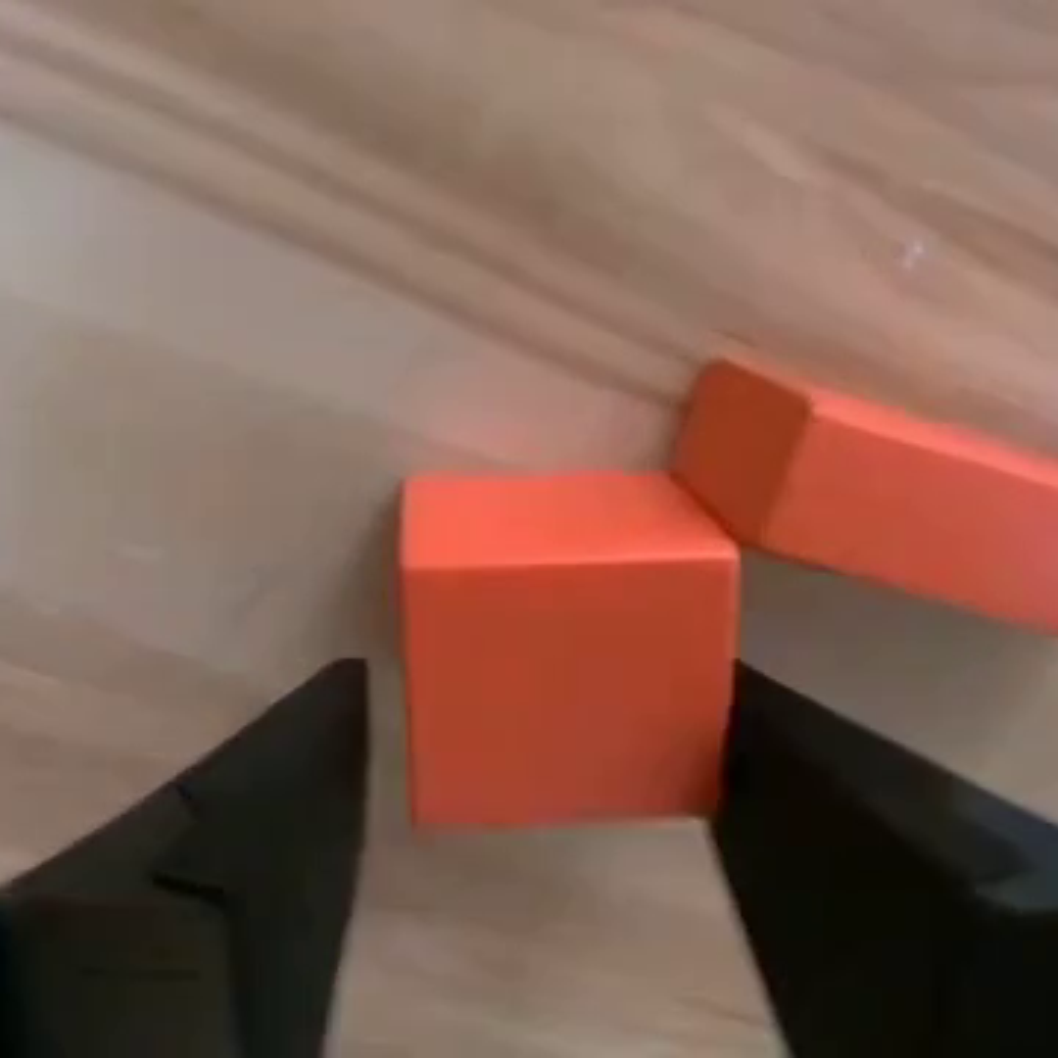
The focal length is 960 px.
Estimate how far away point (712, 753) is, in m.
0.092
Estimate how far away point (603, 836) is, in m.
0.131
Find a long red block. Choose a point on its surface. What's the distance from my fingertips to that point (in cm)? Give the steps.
Where the fingertips would meet: pixel (547, 694), depth ~ 10.9 cm
Long red block: pixel (877, 495), depth ~ 8.6 cm
Forward = object depth - fingertip depth = 8.6 - 10.9 = -2.3 cm
Right of the fingertips ~ 2.7 cm
Down from the fingertips ~ -2.2 cm
Total distance = sqrt(forward**2 + right**2 + down**2) = sqrt((-2.3)**2 + 2.7**2 + (-2.2)**2) = 4.2 cm
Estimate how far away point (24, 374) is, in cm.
10.8
